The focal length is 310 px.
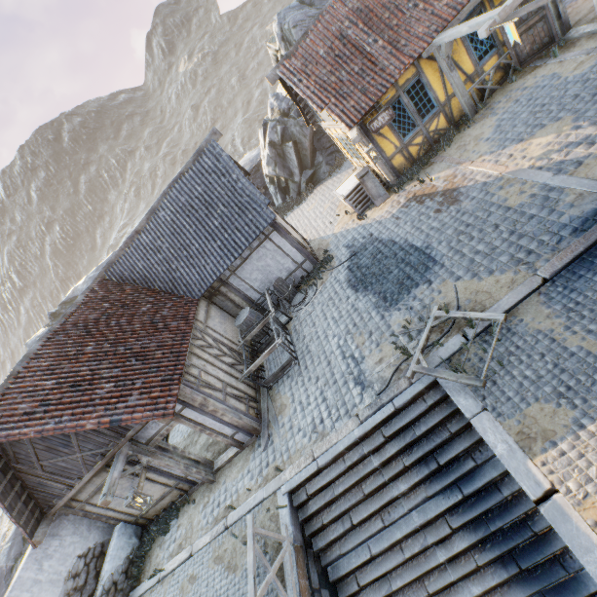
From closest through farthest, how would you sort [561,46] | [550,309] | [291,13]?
[550,309]
[561,46]
[291,13]

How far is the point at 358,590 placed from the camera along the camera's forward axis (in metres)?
6.35

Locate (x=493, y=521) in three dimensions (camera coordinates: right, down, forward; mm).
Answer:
(3474, 3973, 5523)

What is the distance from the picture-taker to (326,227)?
48.0 ft

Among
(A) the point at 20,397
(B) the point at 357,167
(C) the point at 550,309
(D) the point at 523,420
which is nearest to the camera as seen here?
(D) the point at 523,420

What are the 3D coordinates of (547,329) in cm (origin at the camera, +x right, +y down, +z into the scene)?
(432, 54, 535)

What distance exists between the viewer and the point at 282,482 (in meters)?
7.49

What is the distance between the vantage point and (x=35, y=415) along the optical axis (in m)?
7.05

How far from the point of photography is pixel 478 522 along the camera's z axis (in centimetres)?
566

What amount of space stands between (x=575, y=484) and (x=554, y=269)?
3.64 meters

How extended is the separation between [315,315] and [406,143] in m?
7.13

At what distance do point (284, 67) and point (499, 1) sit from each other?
7.08 meters

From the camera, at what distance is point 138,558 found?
9690mm

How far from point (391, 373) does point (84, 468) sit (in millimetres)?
8312

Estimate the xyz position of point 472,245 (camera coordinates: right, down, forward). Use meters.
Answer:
(4.29, -1.30, 7.61)

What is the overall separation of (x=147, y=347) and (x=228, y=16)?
10311cm

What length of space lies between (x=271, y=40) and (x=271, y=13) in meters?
71.6

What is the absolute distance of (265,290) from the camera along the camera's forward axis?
1252 centimetres

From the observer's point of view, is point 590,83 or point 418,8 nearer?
point 590,83

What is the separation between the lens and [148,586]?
346 inches

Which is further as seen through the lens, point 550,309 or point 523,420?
point 550,309

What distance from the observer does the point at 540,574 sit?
515cm

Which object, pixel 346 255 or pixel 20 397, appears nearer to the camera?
pixel 20 397
